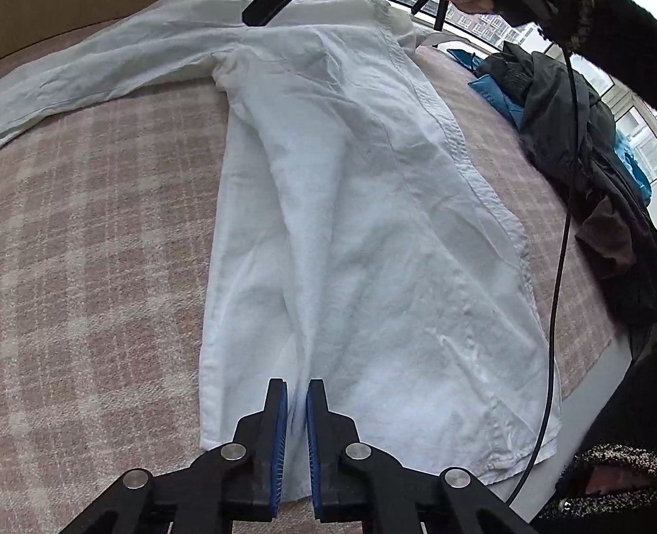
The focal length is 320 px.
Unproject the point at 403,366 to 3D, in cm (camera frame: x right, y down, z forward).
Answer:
(4.3, 5.4, 16.8)

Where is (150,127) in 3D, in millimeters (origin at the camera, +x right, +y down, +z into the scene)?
(-132, -112, 200)

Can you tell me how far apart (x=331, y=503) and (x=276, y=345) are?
0.093 metres

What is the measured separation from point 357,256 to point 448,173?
129 mm

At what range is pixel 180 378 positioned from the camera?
0.456 ft

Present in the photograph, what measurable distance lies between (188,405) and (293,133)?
0.175m

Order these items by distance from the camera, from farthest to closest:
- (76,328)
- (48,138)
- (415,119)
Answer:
(415,119), (48,138), (76,328)

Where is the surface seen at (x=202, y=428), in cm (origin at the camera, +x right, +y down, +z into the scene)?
(-5.7, 7.3, 12.3)

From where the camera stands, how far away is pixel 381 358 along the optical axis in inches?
6.45

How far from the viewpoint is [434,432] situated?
153 millimetres

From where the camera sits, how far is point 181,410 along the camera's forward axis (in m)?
0.132

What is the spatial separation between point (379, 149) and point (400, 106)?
0.090m

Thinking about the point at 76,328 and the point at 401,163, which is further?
the point at 401,163

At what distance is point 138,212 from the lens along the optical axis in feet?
0.559

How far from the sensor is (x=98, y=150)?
0.177 m

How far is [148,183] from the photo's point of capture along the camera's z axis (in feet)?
0.593

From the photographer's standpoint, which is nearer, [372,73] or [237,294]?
[237,294]

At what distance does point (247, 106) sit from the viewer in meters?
0.204

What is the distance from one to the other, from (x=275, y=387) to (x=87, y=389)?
4.15 inches

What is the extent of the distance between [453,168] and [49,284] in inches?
12.00

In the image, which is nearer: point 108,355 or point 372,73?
point 108,355

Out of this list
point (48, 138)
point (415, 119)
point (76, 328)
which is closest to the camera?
point (76, 328)

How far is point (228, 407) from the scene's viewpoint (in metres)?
0.129
